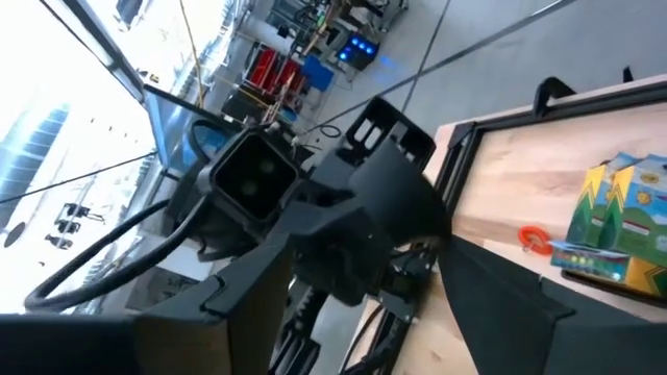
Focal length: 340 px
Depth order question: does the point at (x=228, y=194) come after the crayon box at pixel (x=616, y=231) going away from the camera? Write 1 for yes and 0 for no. 0
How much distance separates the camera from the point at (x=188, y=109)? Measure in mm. About 811 mm.
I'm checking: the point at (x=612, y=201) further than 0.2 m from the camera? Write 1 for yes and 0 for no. 1
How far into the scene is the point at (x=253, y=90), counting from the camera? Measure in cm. About 494.5 cm.
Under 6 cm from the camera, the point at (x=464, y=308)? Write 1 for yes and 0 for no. 0
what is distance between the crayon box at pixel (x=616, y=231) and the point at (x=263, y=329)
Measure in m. About 0.417 m.
